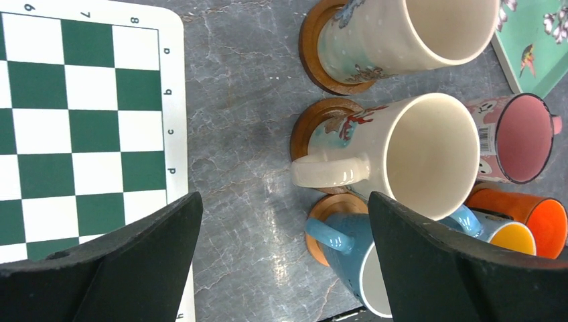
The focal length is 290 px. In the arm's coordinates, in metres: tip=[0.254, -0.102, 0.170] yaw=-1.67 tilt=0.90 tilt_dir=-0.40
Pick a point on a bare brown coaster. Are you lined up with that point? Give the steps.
Bare brown coaster: at (308, 40)
Spot straight below the gripper: (231, 174)
Error right in the picture ≈ 0.078 m
Error up in the picture ≈ 0.141 m
Picture right, in the arm's axes = (cos(yaw), sin(yaw)) = (cos(-1.67), sin(-1.67)) = (-0.099, -0.995)
Picture up, in the arm's axes = (-sin(yaw), cos(yaw)) = (0.995, -0.099)
Move = error right · picture right + error up · picture up = 0.078 · (-0.099, -0.995) + 0.141 · (0.995, -0.099) = (0.133, -0.092) m
Target = tip + move = (0.254, -0.102) + (0.133, -0.092) = (0.387, -0.194) m
Distance to move = √(0.133² + (-0.092)²) = 0.162 m
Lined up (within 0.02 m)? 0.162 ≥ 0.02, so no
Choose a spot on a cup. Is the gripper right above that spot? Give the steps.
Cup: at (515, 122)
Spot straight below the gripper: (231, 174)
Error right in the picture ≈ 0.244 m
Error up in the picture ≈ 0.051 m
Picture right, in the arm's axes = (cos(yaw), sin(yaw)) = (cos(-1.67), sin(-1.67)) = (-0.099, -0.995)
Picture up, in the arm's axes = (-sin(yaw), cos(yaw)) = (0.995, -0.099)
Move = error right · picture right + error up · picture up = 0.244 · (-0.099, -0.995) + 0.051 · (0.995, -0.099) = (0.027, -0.248) m
Target = tip + move = (0.254, -0.102) + (0.027, -0.248) = (0.281, -0.350) m
Distance to move = √(0.027² + (-0.248)²) = 0.249 m
Lined up (within 0.02 m)? 0.249 ≥ 0.02, so no
